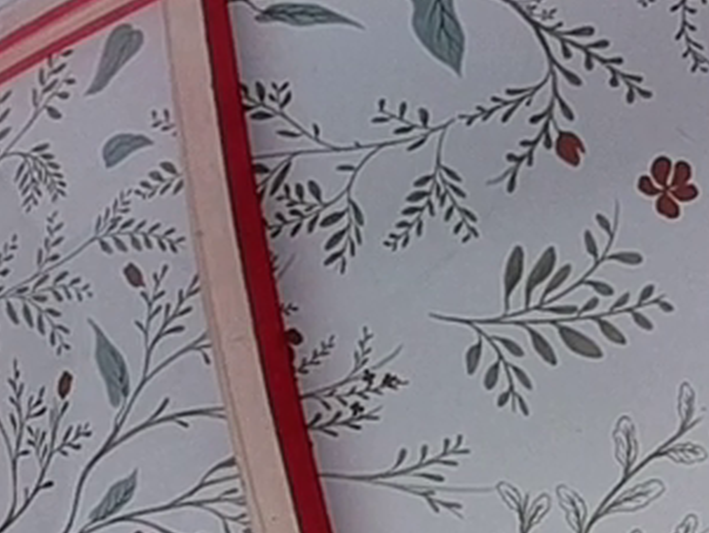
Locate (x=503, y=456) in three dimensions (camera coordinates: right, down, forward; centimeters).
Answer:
(4.2, 5.4, 22.1)

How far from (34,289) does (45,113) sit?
0.232ft

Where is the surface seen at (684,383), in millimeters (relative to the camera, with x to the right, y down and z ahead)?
(89, 33, 204)

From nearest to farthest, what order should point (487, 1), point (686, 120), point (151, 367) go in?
point (686, 120) < point (487, 1) < point (151, 367)

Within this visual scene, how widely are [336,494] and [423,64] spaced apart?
13.6 centimetres

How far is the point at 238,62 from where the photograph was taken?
27.3 cm

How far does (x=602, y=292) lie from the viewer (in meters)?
0.216

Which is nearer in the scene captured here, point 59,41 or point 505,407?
point 505,407

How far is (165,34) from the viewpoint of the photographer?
289mm

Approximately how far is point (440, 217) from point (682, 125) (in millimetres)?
76

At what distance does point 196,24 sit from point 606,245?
15.3 centimetres

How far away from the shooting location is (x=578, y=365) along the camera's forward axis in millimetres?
216

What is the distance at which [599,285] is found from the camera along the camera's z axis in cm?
21.7

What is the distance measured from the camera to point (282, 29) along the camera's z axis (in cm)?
26.8

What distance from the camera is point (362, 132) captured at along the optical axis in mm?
251

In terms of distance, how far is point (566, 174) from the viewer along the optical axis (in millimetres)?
225

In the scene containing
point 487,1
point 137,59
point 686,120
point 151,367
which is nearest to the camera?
point 686,120

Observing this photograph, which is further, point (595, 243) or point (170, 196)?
point (170, 196)

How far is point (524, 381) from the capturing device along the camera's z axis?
221 millimetres

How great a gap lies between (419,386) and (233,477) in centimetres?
7.0

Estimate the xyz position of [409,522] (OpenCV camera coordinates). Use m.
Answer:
(0.015, 0.075, 0.228)

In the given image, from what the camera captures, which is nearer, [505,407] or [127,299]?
[505,407]

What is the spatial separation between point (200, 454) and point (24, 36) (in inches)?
7.03
